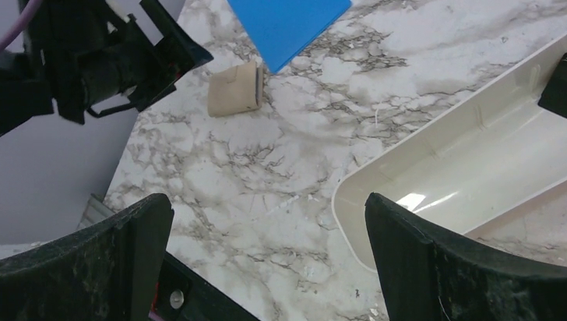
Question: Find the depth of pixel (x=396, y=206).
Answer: Approx. 12.3 cm.

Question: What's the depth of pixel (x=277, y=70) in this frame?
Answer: Approx. 54.4 cm.

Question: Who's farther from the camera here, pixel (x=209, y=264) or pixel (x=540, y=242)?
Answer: Pixel (x=209, y=264).

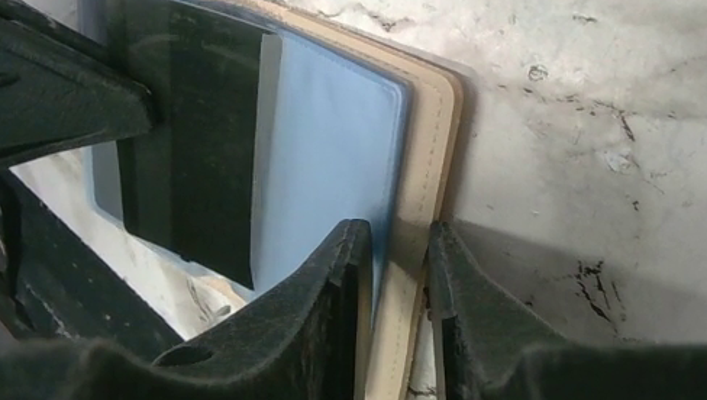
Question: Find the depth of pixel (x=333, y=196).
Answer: Approx. 16.4 cm.

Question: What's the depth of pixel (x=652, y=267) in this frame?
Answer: Approx. 11.7 cm.

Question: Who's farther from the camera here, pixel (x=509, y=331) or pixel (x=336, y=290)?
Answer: Pixel (x=336, y=290).

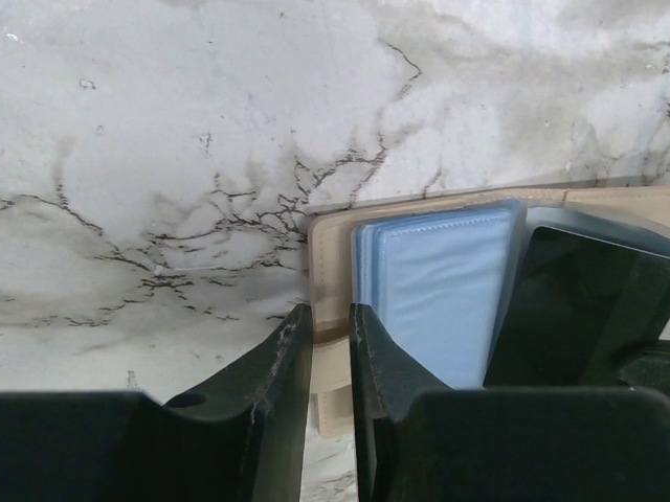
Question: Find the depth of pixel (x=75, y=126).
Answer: Approx. 12.0 cm.

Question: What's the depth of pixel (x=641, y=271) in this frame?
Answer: Approx. 15.4 cm.

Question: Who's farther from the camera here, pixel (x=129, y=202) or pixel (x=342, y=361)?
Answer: Pixel (x=342, y=361).

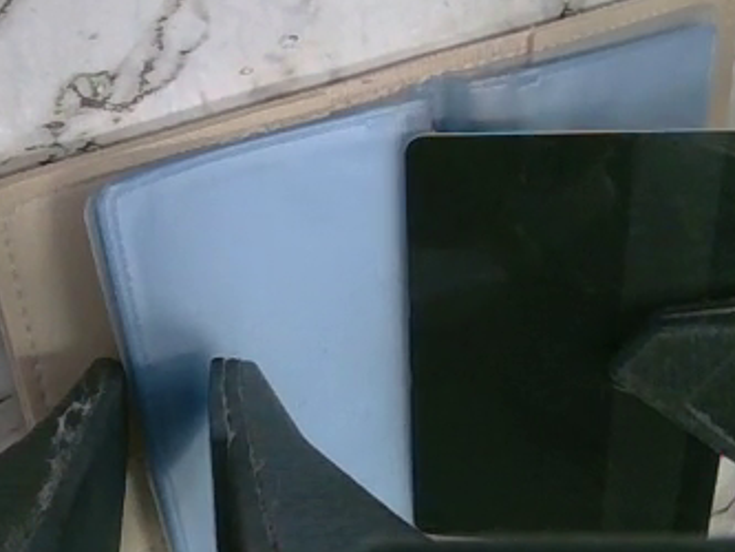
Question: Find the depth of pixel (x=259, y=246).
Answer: Approx. 15.4 cm.

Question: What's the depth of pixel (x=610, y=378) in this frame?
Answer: Approx. 17.2 cm.

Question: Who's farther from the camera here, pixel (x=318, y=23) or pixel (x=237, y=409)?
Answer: Pixel (x=318, y=23).

